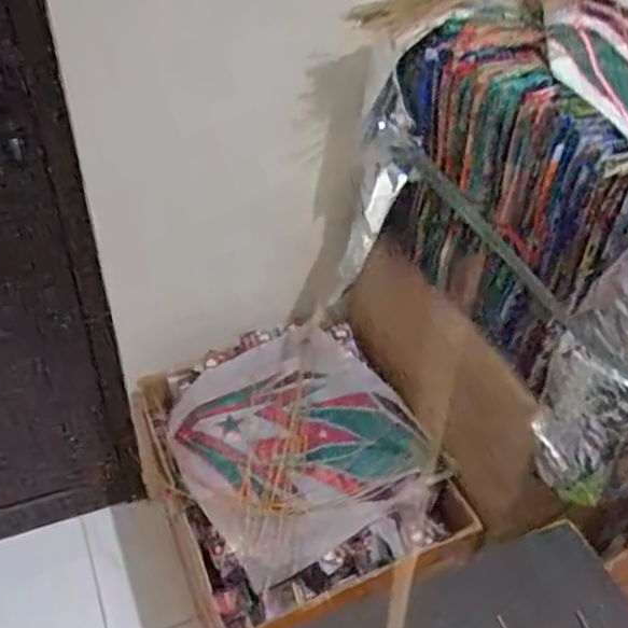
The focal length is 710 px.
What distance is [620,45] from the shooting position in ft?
2.93

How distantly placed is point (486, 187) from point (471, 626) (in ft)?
1.84

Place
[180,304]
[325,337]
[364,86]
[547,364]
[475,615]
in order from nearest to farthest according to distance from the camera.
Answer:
1. [475,615]
2. [547,364]
3. [364,86]
4. [325,337]
5. [180,304]

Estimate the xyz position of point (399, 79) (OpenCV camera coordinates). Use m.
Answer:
(0.125, -0.343, 1.046)

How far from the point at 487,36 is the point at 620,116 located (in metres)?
0.26

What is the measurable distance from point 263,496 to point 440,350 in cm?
36.8

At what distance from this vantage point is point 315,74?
45.50 inches

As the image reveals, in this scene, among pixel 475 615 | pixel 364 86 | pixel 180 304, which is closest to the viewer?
pixel 475 615

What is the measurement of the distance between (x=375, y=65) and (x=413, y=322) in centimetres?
40.0

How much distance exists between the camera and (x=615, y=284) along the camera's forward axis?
0.76 m

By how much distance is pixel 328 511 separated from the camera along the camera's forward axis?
1.11m

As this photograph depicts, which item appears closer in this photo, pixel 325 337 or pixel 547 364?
pixel 547 364

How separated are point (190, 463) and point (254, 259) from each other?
482mm

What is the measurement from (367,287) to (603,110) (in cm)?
47.6

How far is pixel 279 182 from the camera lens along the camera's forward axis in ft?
4.41

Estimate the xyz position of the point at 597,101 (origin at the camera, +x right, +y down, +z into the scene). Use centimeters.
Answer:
(31.7, -23.7, 79.3)

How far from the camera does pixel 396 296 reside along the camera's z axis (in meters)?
1.15

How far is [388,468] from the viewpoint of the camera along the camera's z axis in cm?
116.2

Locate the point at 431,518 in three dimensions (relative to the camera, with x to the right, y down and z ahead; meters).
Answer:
(0.192, 0.334, 1.151)

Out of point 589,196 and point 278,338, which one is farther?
point 278,338

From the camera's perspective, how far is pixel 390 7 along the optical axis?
98.0 cm

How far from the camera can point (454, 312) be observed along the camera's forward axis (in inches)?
44.05

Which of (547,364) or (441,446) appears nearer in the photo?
(547,364)
